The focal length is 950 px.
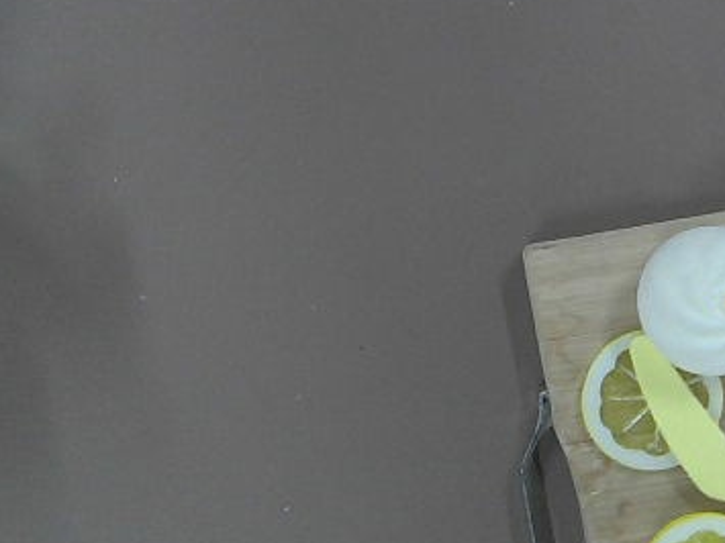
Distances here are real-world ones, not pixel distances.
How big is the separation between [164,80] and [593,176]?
0.19 m

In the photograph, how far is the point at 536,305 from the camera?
1.284 feet

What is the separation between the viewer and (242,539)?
1.390ft

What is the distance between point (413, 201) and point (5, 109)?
181 millimetres

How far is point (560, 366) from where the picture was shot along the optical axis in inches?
15.37

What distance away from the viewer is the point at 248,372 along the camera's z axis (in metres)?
0.42

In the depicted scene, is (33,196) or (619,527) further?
(33,196)

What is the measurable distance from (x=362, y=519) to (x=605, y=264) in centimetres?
15.1

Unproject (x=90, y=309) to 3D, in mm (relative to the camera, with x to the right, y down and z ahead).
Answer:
(-116, 16, 428)

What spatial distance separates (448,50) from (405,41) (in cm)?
1.9

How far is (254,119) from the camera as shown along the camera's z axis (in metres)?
0.42

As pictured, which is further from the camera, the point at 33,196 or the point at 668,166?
the point at 33,196

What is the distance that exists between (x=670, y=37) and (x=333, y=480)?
24.1 cm

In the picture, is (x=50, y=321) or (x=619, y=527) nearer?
(x=619, y=527)

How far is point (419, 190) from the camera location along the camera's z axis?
1.347 ft

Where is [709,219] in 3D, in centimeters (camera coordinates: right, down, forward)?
(14.5, -2.2, 38.5)

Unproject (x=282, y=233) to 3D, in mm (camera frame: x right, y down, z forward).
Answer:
(-34, -17, 418)

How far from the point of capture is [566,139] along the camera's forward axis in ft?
1.32

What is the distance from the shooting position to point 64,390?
430mm

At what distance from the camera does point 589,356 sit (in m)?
0.39

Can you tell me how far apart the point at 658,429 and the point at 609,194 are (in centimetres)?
10.1
